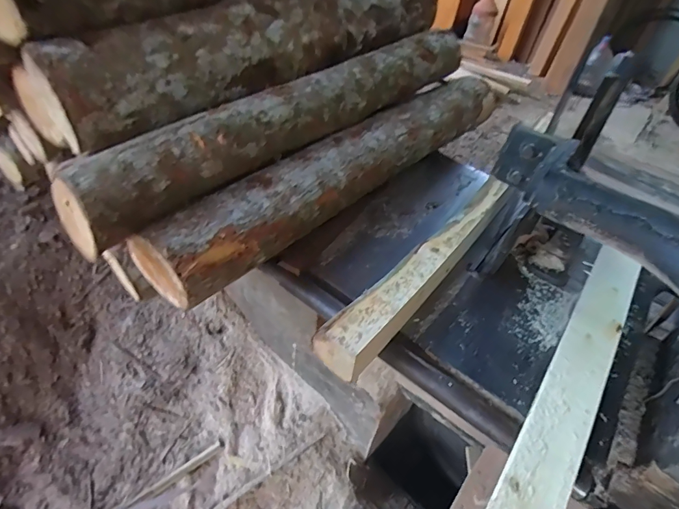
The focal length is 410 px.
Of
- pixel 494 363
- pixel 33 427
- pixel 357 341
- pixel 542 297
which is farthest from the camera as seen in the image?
pixel 33 427

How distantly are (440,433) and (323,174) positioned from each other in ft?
4.046

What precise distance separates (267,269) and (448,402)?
45.8 cm

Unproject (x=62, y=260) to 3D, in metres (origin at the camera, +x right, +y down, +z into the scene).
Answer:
(-0.916, 0.020, 1.411)

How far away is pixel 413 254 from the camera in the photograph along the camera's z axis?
2.764 feet

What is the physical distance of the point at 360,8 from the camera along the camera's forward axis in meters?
1.078

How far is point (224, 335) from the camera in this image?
139.2 cm

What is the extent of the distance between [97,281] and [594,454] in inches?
57.63

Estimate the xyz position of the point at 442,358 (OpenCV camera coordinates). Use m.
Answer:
(0.200, 0.200, 0.785)

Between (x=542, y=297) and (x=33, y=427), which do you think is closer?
(x=542, y=297)

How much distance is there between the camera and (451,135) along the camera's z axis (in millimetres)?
1197

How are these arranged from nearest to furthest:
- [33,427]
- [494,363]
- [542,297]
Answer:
[494,363] < [542,297] < [33,427]

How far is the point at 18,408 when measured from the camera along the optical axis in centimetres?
124.1

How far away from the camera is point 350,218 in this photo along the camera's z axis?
1023 mm

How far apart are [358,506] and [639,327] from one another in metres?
0.951

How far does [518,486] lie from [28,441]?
131.2 cm

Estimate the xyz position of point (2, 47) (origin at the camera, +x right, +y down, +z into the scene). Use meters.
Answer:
(-0.639, -0.395, 0.815)

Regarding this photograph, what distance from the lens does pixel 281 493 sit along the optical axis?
4.162ft

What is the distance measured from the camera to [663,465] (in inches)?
27.75

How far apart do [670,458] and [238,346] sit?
45.27 inches

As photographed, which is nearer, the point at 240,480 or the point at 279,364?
the point at 240,480

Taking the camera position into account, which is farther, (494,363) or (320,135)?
(320,135)

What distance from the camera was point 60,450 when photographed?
3.970 ft
